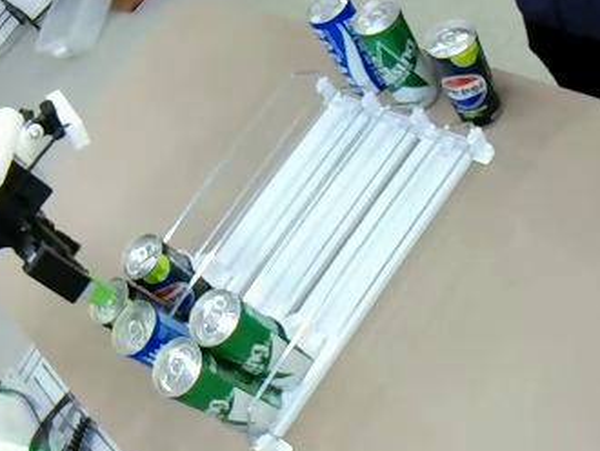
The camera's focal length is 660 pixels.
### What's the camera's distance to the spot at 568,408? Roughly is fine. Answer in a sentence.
It's 497 mm away.

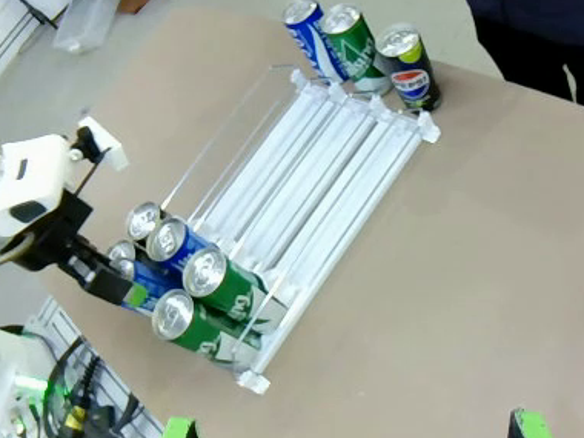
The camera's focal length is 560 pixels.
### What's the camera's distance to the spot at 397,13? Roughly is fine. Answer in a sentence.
It's 2129 mm away.

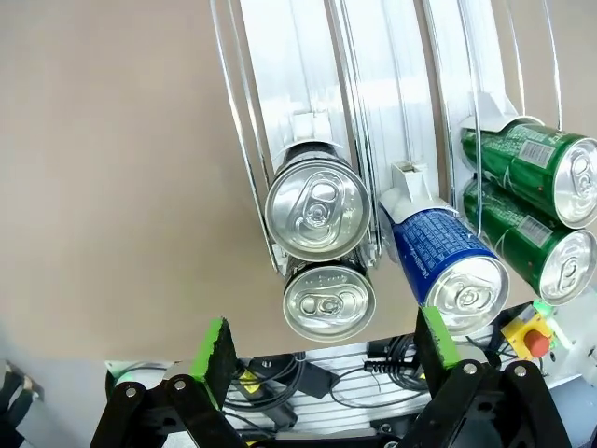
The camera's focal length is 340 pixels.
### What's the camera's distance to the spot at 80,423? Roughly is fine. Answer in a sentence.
It's 2003 mm away.

